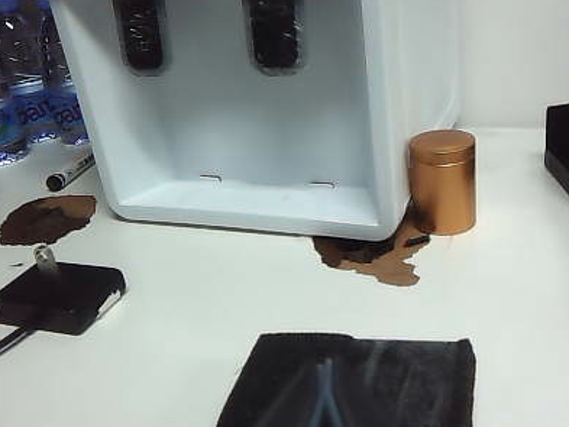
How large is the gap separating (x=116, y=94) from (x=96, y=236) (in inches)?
4.52

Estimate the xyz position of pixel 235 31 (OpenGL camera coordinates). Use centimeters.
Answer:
(-3.5, 13.0, -47.0)

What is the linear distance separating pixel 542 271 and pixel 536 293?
0.025 metres

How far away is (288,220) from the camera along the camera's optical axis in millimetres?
483

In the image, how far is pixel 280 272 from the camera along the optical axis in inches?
17.75

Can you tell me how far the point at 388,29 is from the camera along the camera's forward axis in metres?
0.406

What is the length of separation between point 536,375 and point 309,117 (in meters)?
0.242

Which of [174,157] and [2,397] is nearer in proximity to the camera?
[2,397]

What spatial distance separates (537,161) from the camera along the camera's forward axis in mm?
548

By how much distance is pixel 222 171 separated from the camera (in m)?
0.542

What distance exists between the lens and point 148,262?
1.608 feet

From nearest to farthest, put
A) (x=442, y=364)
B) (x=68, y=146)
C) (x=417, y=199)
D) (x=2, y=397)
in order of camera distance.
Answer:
(x=442, y=364), (x=2, y=397), (x=417, y=199), (x=68, y=146)

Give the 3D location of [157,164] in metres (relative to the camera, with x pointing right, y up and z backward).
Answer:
(-0.107, 0.042, -0.561)

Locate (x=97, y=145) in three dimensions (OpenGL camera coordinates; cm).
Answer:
(-14.8, 5.4, -52.9)

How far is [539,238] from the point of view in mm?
445

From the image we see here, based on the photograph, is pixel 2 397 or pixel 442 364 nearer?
pixel 442 364

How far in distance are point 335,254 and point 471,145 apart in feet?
0.397

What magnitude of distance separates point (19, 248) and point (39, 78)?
285 millimetres

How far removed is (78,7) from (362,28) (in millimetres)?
217

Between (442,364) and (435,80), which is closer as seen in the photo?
(442,364)

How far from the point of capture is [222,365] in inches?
14.74

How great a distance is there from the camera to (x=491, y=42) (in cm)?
63.3

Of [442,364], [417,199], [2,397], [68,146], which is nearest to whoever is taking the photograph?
[442,364]
